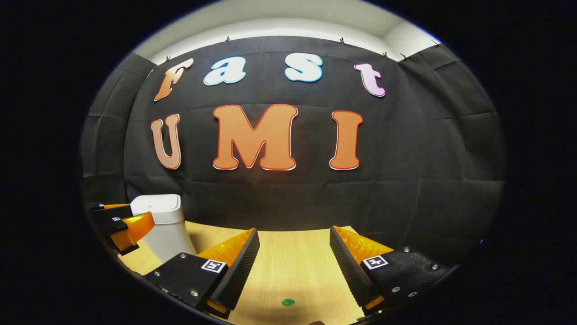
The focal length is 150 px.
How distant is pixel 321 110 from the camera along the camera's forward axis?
1.913 ft

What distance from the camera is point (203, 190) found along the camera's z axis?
1.900 ft

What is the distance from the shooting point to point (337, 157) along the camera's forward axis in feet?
2.04

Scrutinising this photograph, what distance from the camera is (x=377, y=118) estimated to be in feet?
2.05

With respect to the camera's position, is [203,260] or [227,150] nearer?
[203,260]

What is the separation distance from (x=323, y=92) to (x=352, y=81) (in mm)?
208

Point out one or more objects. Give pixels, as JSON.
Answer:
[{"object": "bin", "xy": [162, 225]}]

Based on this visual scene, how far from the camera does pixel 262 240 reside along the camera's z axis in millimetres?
562

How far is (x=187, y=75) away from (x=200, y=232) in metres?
0.93

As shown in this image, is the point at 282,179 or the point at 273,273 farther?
the point at 282,179

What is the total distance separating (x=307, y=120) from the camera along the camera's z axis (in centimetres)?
58.1

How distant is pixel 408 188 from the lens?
652 millimetres

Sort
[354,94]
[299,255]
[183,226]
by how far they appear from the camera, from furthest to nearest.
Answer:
[354,94] → [299,255] → [183,226]

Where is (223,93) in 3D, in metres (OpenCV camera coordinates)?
(-0.295, -0.369, 0.516)

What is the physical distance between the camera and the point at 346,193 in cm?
66.0

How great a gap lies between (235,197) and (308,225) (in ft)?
1.27

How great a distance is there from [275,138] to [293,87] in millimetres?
278

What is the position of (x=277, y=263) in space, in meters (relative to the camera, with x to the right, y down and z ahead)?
(-0.042, 0.392, 0.407)
